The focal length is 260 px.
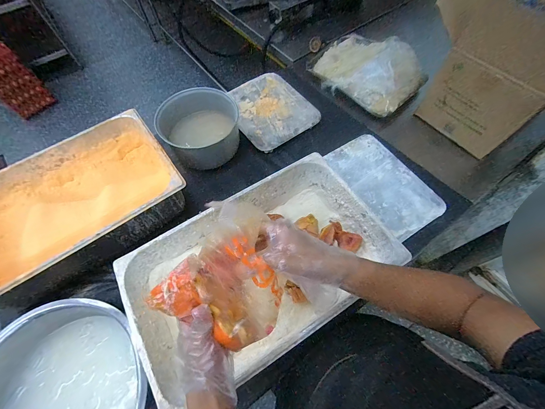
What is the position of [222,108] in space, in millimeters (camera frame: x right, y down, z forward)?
(-150, -289, 773)

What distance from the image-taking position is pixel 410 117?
34.73 inches

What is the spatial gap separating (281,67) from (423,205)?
0.765 metres

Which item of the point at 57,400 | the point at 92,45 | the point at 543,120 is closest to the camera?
the point at 57,400

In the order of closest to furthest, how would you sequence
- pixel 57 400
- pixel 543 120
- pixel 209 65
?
pixel 57 400
pixel 543 120
pixel 209 65

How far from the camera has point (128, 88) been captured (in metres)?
2.125

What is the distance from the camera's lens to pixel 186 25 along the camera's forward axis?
168.2 cm

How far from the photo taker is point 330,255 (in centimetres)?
34.5

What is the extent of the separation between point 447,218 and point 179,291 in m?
1.094

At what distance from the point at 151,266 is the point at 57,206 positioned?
339 mm

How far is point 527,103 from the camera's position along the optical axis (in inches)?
24.22

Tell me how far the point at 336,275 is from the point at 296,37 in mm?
1038

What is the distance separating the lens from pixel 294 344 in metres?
0.445

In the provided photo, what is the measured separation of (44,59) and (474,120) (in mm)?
2727

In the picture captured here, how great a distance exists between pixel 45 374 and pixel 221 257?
50.9 centimetres

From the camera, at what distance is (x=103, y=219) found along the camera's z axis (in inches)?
29.18

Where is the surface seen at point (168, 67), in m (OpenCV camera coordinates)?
(-0.876, -1.148, 2.145)

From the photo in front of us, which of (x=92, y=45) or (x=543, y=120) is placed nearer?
(x=543, y=120)

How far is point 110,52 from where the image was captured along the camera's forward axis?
2038mm

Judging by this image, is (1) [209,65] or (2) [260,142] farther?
(1) [209,65]

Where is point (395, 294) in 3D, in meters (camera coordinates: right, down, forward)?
(0.173, 0.127, 0.360)

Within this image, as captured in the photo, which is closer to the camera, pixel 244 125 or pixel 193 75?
pixel 244 125

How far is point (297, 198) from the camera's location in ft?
2.285
